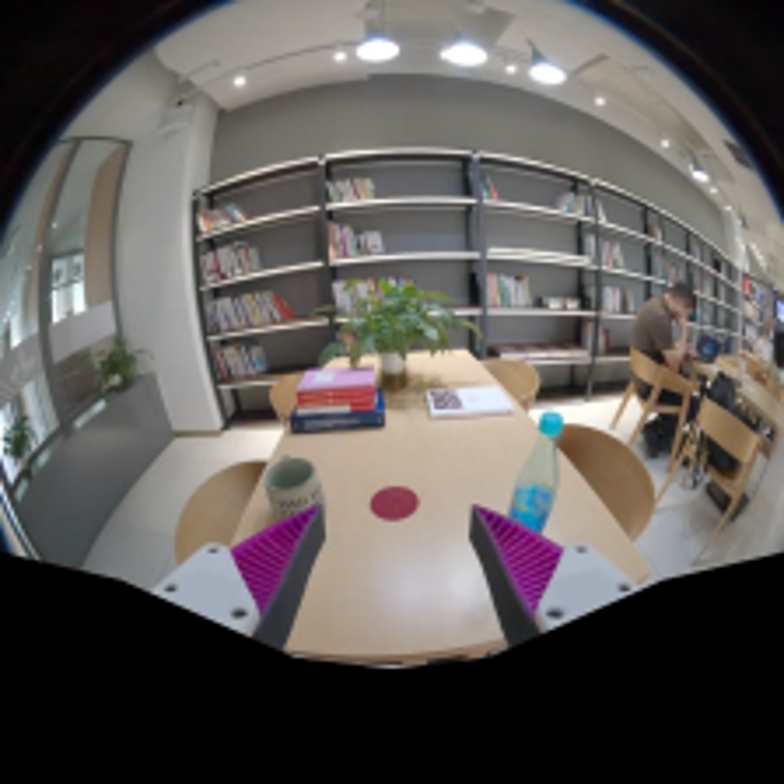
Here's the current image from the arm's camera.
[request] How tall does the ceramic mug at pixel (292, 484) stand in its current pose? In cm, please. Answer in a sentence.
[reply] It stands 9.3 cm high.
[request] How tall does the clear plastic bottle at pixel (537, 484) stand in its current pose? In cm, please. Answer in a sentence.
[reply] It stands 22.0 cm high.
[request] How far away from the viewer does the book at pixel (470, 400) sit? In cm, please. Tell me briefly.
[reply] 88.2 cm from the camera.
